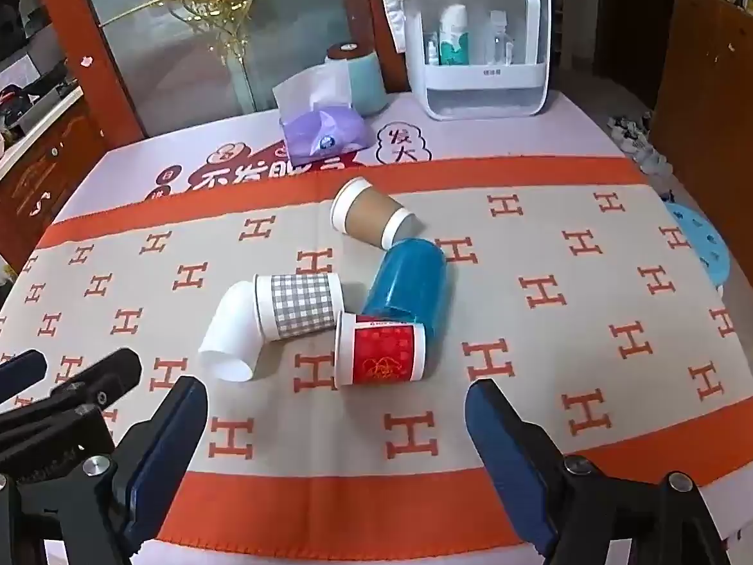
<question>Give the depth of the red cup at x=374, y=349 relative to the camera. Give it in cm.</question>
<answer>It's 34.3 centimetres away.</answer>
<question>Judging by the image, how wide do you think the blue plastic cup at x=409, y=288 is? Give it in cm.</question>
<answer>Somewhere near 7.4 centimetres.</answer>
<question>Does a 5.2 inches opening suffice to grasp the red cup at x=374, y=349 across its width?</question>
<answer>yep</answer>
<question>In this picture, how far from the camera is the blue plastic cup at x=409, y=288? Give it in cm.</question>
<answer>Estimated at 38.1 centimetres.</answer>
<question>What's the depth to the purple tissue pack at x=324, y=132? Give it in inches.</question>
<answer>24.9 inches, roughly.</answer>
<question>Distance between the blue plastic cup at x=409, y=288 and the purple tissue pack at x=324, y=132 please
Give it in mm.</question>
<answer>They're about 374 millimetres apart.</answer>
